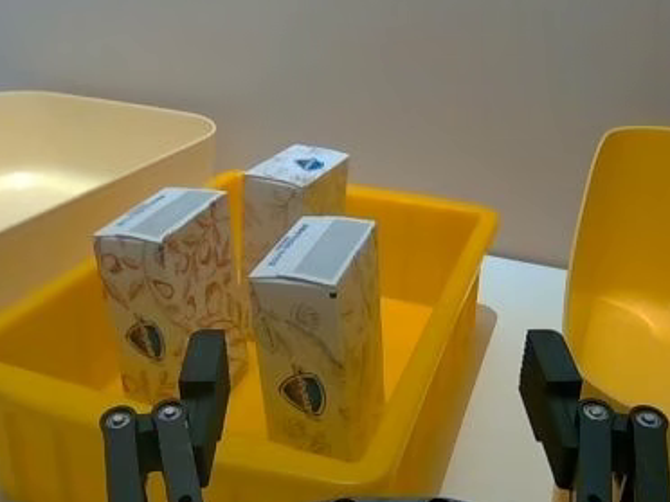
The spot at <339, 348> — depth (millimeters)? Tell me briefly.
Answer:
The z-distance from the camera to the spot at <339, 348> is 268 mm.
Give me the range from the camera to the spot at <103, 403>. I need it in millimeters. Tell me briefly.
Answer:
The depth of the spot at <103, 403> is 246 mm.
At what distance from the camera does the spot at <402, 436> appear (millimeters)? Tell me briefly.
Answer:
The camera sees the spot at <402, 436> at a depth of 237 mm.
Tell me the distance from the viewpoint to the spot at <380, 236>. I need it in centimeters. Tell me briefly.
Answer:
From the lens, the spot at <380, 236> is about 43.6 cm away.
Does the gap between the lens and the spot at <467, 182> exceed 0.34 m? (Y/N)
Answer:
Y
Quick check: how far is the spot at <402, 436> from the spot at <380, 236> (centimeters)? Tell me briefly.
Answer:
Between the spot at <402, 436> and the spot at <380, 236>, the distance is 21.1 cm.
